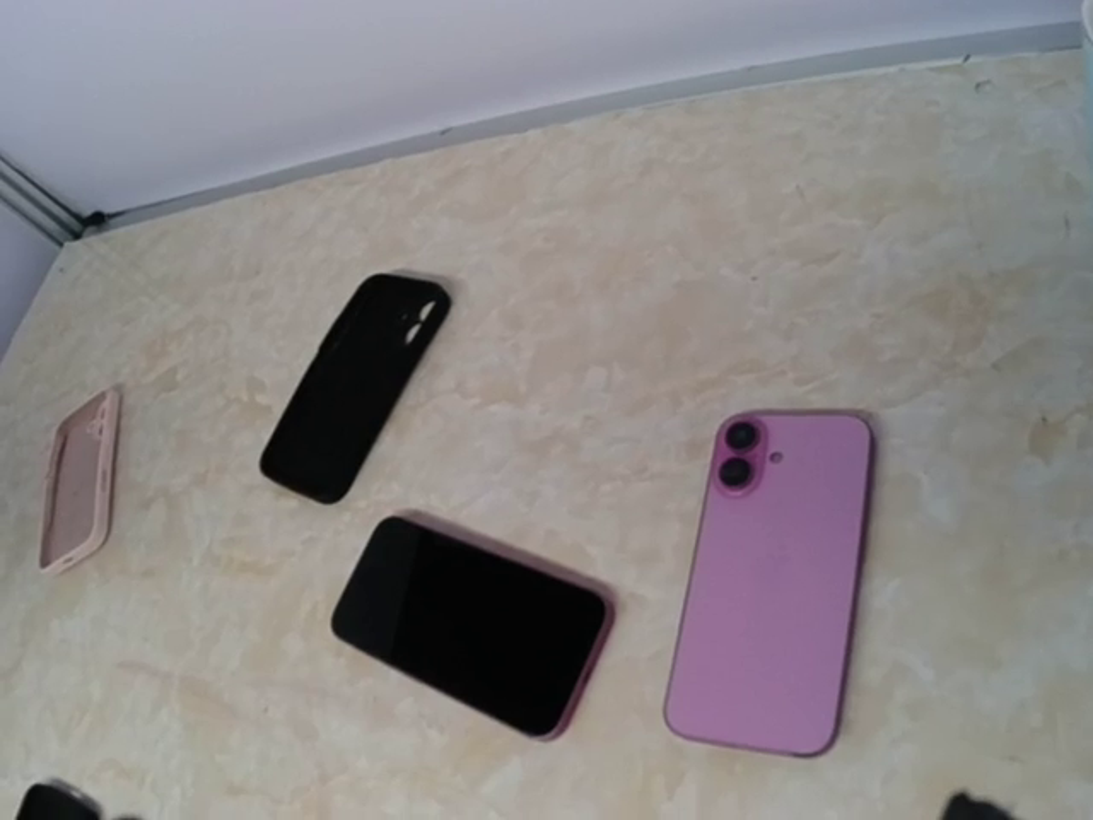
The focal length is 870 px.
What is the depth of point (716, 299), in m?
0.44
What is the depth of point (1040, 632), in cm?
29.4
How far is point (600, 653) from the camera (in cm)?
37.5
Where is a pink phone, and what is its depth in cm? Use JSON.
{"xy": [757, 682], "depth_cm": 33.1}
